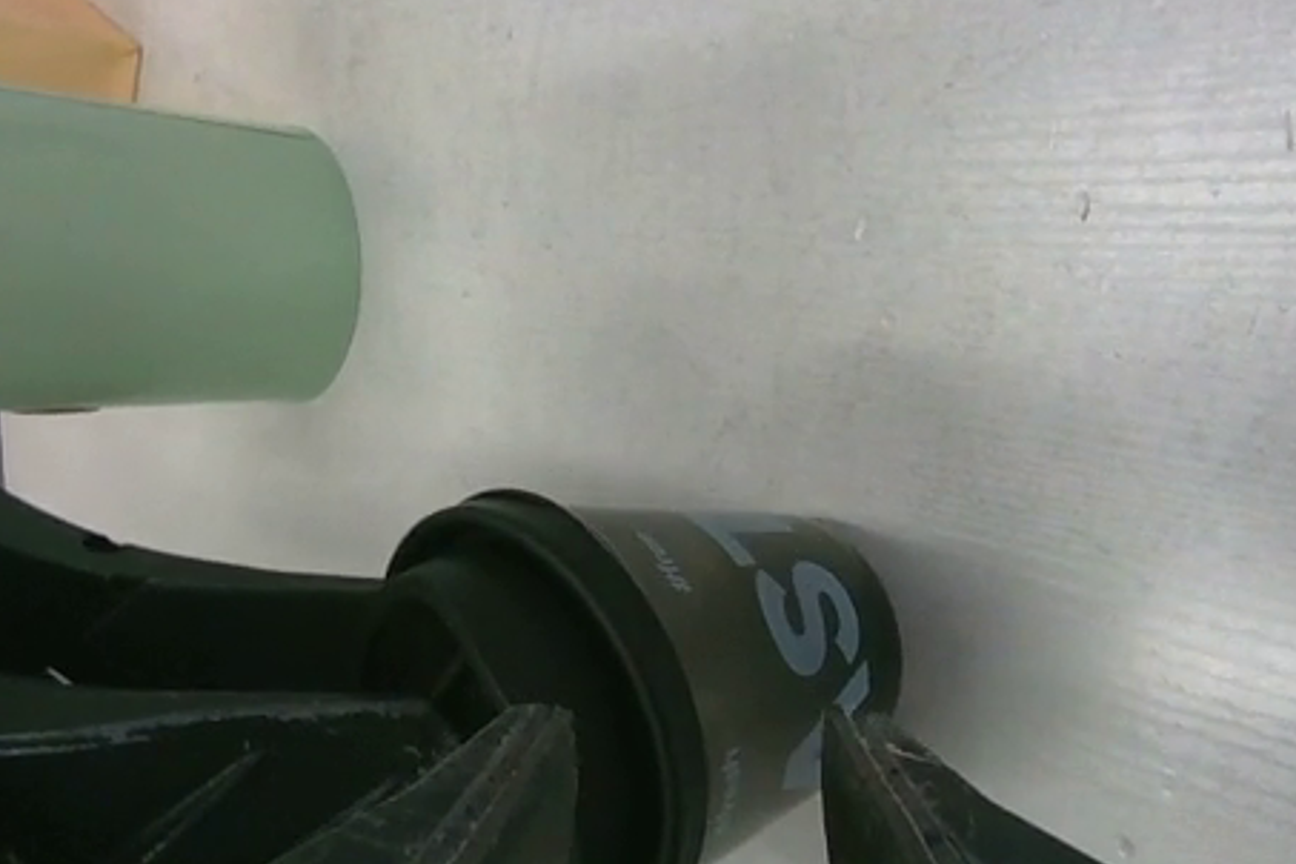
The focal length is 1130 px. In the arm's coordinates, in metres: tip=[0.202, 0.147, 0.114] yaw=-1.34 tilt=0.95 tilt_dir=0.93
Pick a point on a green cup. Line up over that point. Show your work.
Green cup: at (41, 250)
Spot straight below the gripper: (1066, 542)
Gap right in the picture: about -0.279 m
Gap up in the picture: about 0.064 m
Picture right, in the arm's axes = (cos(yaw), sin(yaw)) = (cos(-1.34), sin(-1.34)) = (0.229, -0.973)
Picture up, in the arm's axes = (-sin(yaw), cos(yaw)) = (0.973, 0.229)
Move = gap right * picture right + gap up * picture up = -0.279 * (0.229, -0.973) + 0.064 * (0.973, 0.229) = (-0.002, 0.286) m
Goal = tip + move = (0.202, 0.147) + (-0.002, 0.286) = (0.200, 0.433) m
Length of the move = sqrt((-0.002)^2 + 0.286^2) = 0.286 m
Already lined up (within 0.02 m)? 0.286 >= 0.02, so no
